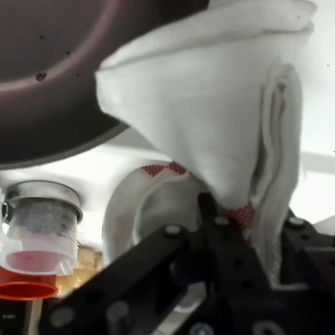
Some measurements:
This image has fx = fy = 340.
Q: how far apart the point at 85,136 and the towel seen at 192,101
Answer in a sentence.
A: The segment joining the point at 85,136 and the towel seen at 192,101 has a length of 12.6 centimetres.
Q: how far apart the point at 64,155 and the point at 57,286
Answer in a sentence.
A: The segment joining the point at 64,155 and the point at 57,286 has a length of 36.9 centimetres.
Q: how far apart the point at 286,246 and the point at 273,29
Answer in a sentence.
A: The segment joining the point at 286,246 and the point at 273,29 has a length of 8.7 centimetres.
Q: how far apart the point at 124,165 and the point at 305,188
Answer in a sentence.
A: The segment joining the point at 124,165 and the point at 305,188 has a length of 24.8 centimetres.
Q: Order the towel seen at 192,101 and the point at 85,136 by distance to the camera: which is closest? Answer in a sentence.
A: Of the towel seen at 192,101 and the point at 85,136, nearest the camera position is the towel seen at 192,101.
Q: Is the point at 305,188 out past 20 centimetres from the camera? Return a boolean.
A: true
